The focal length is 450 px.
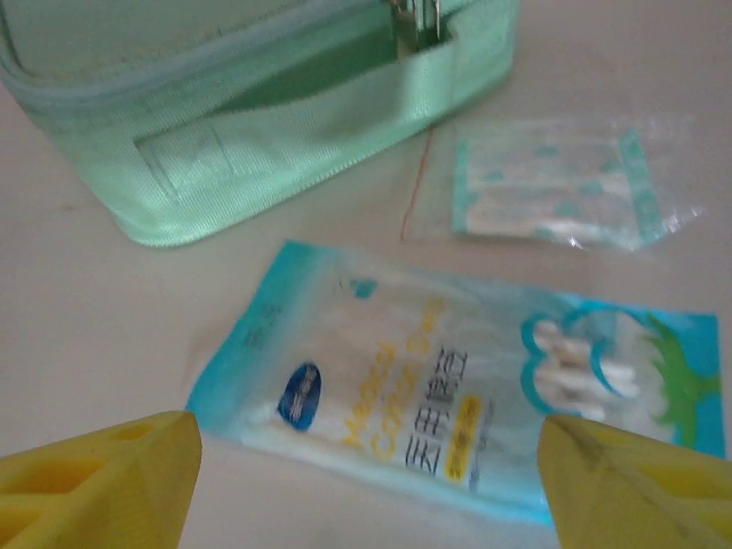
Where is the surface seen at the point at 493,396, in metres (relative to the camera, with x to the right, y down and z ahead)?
(0.042, 0.039, 0.144)

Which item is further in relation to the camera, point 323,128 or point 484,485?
point 323,128

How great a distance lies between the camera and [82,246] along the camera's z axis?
0.234 m

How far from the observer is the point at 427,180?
0.227m

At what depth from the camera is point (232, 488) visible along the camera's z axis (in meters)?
0.155

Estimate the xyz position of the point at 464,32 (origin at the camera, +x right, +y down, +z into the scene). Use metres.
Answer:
(0.048, -0.114, 0.209)

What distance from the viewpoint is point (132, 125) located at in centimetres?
16.5

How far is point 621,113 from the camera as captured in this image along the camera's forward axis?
0.241 meters

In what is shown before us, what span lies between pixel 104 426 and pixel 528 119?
0.251 m

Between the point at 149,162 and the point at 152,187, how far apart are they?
0.013 meters

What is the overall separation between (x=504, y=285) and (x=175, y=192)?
0.145 metres

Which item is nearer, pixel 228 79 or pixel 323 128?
pixel 228 79

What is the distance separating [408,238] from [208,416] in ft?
0.368

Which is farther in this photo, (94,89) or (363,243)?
(363,243)

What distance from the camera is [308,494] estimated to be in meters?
0.151

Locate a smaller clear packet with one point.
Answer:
(561, 188)

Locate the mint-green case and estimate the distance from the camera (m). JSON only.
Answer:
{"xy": [228, 116], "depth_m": 0.178}

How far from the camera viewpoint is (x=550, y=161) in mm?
221

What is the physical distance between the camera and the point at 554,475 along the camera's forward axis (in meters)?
0.088
